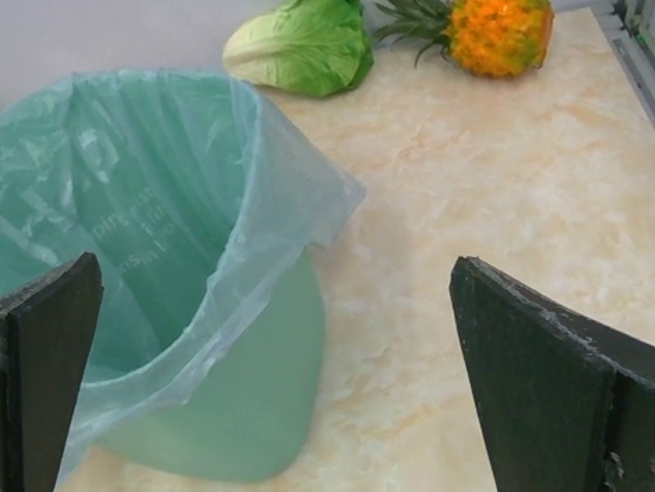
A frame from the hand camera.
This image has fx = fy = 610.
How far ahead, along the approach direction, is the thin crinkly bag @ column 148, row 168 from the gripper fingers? 22 cm ahead.
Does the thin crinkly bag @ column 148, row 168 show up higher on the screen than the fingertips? Yes.
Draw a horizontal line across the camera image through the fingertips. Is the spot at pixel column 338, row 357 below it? Yes.
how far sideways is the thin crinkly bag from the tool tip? Should be 10 cm to the left.
